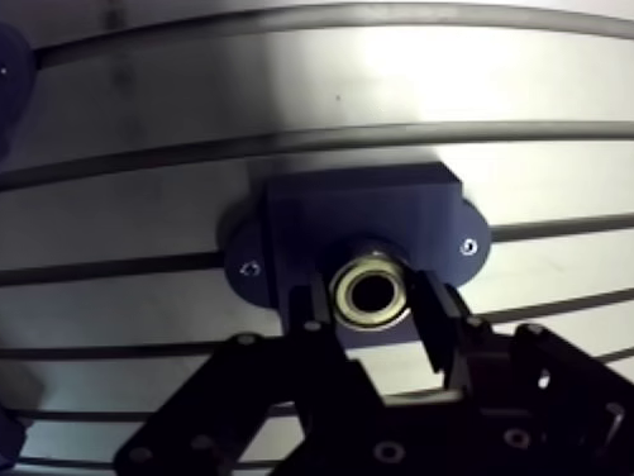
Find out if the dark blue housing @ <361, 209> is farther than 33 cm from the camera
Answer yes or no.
No

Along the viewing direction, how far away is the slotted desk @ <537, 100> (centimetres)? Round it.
19 cm

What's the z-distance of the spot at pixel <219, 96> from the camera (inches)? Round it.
7 in

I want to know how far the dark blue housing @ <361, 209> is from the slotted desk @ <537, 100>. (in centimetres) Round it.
9 cm

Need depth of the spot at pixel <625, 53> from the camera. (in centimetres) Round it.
18 cm

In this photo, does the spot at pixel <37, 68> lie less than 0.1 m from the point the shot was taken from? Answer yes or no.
No

